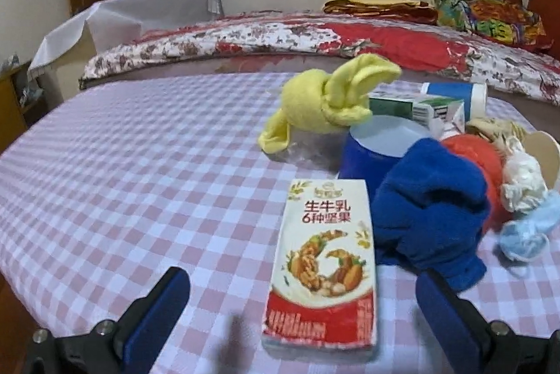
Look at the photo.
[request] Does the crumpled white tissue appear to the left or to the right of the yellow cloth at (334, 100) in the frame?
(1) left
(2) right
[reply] 2
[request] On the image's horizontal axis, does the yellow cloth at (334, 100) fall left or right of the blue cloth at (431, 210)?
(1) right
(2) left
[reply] 2
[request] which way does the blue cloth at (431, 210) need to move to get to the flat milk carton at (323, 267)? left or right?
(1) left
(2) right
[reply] 1
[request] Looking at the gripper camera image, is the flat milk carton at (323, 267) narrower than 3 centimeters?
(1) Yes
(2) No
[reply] 2
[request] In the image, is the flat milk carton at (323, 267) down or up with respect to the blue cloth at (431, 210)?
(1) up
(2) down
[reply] 2
